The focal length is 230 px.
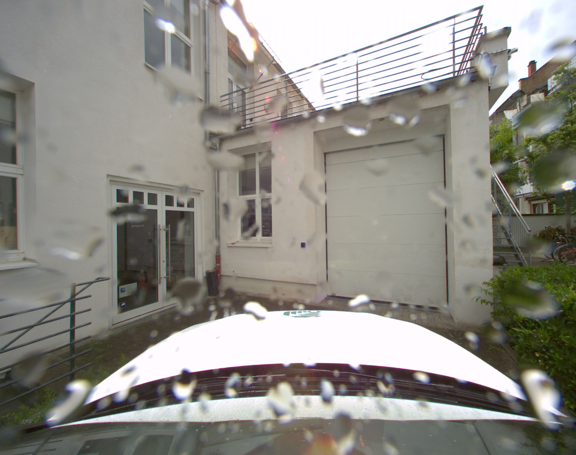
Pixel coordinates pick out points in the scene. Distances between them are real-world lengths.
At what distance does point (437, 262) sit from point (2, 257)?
22.7 feet

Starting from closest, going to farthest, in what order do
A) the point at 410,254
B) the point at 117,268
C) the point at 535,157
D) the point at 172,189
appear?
the point at 117,268
the point at 410,254
the point at 172,189
the point at 535,157

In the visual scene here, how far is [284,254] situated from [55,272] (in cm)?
371

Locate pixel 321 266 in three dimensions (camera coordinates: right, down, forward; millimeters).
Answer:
(801, 890, 5294)

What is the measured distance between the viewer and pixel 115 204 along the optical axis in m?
4.25

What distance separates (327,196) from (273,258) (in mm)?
1946

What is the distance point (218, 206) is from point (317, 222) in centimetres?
268

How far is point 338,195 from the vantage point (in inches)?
211

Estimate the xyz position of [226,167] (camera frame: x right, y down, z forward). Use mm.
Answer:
(-1585, -1538, 6037)

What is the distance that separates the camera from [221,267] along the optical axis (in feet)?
19.6

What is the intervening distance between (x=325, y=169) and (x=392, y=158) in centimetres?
150

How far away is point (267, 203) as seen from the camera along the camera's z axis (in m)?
6.35

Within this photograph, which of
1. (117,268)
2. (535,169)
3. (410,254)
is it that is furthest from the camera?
(535,169)

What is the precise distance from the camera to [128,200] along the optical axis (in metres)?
4.39

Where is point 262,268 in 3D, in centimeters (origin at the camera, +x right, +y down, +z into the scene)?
(-59, 96, 551)

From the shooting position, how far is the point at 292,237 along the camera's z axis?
5.12 metres

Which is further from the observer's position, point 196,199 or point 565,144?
point 565,144

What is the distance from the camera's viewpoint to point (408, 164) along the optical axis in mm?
4653

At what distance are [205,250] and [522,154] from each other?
12.0m

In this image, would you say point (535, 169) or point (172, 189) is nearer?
point (172, 189)

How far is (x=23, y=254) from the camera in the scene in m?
3.46

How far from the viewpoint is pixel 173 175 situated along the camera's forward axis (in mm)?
5096

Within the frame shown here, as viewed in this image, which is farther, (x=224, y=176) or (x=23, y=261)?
(x=224, y=176)
